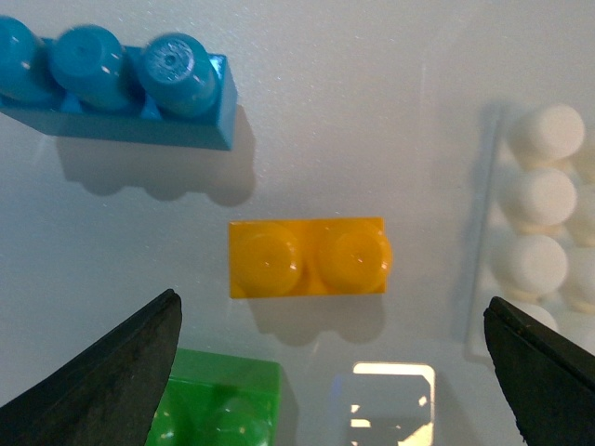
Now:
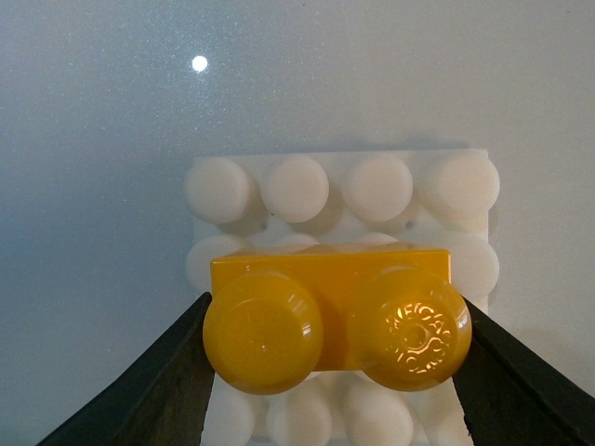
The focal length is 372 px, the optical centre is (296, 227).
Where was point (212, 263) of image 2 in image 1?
moved
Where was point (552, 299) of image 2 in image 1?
out of view
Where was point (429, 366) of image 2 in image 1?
moved
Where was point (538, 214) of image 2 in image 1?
out of view
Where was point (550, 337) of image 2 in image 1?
out of view
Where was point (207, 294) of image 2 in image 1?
on the gripper
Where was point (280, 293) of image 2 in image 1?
moved
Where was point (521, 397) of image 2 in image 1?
on the gripper
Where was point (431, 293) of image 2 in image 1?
moved
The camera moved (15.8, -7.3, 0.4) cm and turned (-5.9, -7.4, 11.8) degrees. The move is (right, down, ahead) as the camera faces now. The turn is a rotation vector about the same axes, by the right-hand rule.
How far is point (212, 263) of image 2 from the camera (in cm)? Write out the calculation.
In image 1: it moved, so can't triangulate
Depth ≈ 9.4 cm
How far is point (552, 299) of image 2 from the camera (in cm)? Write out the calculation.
In image 1: out of view, so can't triangulate
Depth ≈ 15.6 cm
